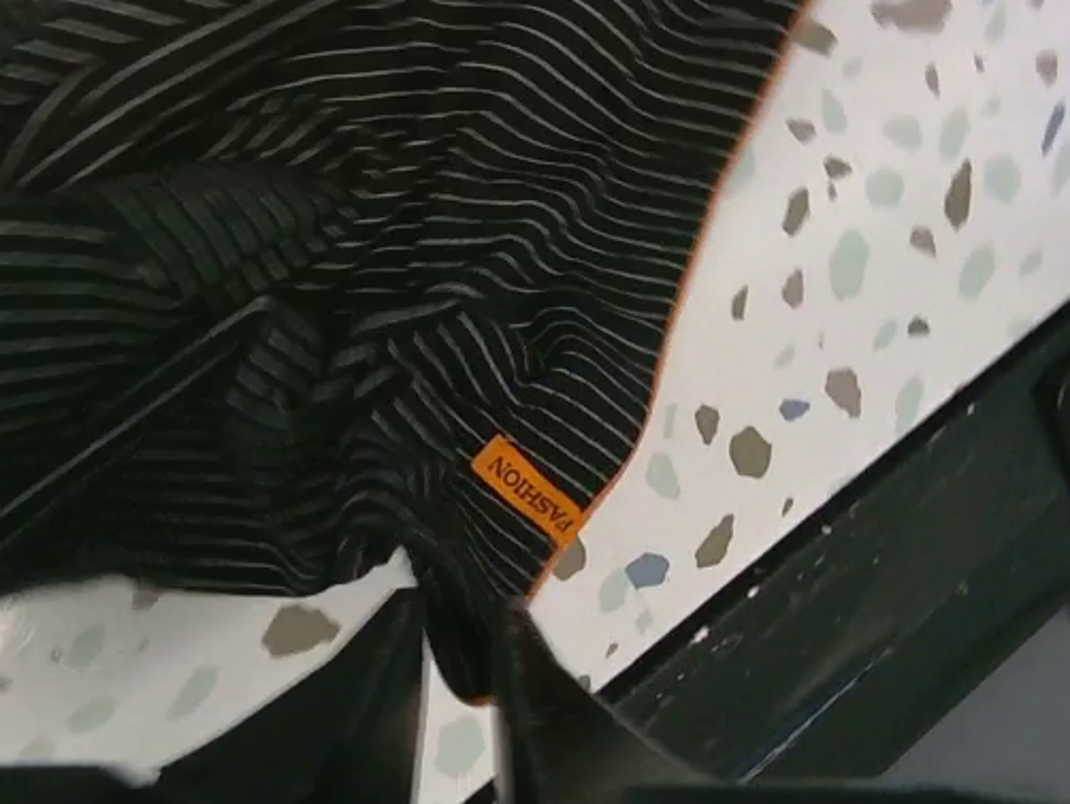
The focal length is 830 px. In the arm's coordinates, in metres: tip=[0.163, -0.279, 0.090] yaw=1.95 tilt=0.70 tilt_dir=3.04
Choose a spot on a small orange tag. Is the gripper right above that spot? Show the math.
Small orange tag: at (501, 465)
Spot straight below the gripper: (396, 538)
Gap right in the picture ≈ 0.024 m
Gap up in the picture ≈ 0.015 m
Picture right, in the arm's axes = (cos(yaw), sin(yaw)) = (cos(1.95), sin(1.95)) = (-0.370, 0.929)
Picture up, in the arm's axes = (-sin(yaw), cos(yaw)) = (-0.929, -0.370)
Move = gap right · picture right + gap up · picture up = 0.024 · (-0.370, 0.929) + 0.015 · (-0.929, -0.370) = (-0.023, 0.017) m
Target = tip + move = (0.163, -0.279) + (-0.023, 0.017) = (0.140, -0.262) m
Length of the move = √((-0.023)² + 0.017²) = 0.029 m
Lined up (within 0.02 m)? 0.029 ≥ 0.02, so no
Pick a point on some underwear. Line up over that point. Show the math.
Underwear: at (237, 271)
Spot straight below the gripper: (396, 538)
Gap right in the picture ≈ -0.030 m
Gap up in the picture ≈ 0.058 m
Picture right, in the arm's axes = (cos(yaw), sin(yaw)) = (cos(1.95), sin(1.95)) = (-0.370, 0.929)
Picture up, in the arm's axes = (-sin(yaw), cos(yaw)) = (-0.929, -0.370)
Move = gap right · picture right + gap up · picture up = -0.030 · (-0.370, 0.929) + 0.058 · (-0.929, -0.370) = (-0.043, -0.049) m
Target = tip + move = (0.163, -0.279) + (-0.043, -0.049) = (0.120, -0.328) m
Length of the move = √((-0.043)² + (-0.049)²) = 0.065 m
Lined up to begin with (within 0.02 m)? 0.065 ≥ 0.02, so no
